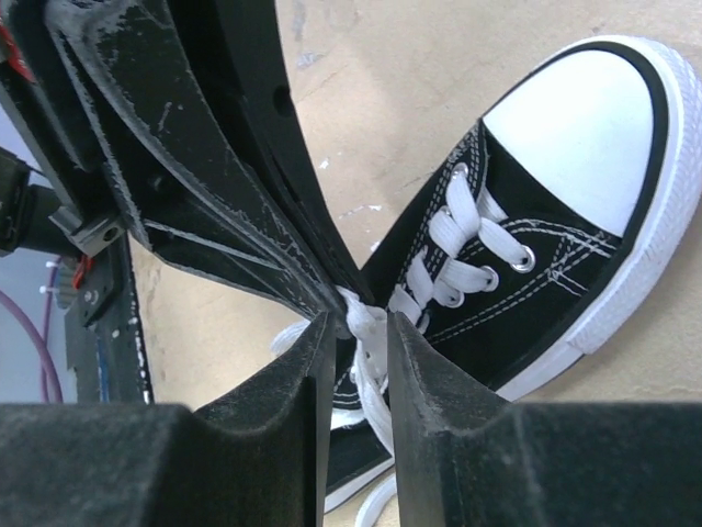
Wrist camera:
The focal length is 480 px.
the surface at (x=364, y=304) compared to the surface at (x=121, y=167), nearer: the surface at (x=121, y=167)
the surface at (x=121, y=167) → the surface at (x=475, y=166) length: 114 millimetres
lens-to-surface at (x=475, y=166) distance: 170 millimetres
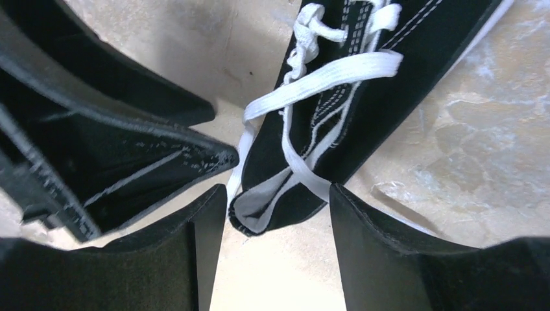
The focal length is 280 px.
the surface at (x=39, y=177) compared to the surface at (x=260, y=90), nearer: the surface at (x=39, y=177)
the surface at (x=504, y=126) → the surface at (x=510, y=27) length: 49 millimetres
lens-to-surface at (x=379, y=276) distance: 75 millimetres
